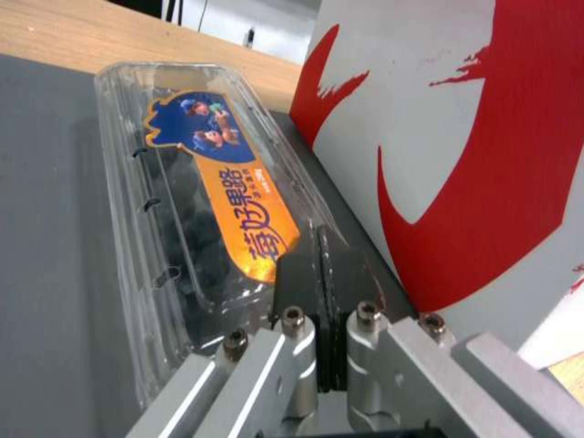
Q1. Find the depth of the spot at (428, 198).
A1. 7.7 inches

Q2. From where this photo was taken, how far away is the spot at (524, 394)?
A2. 2.7 inches

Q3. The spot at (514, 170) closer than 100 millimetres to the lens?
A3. no

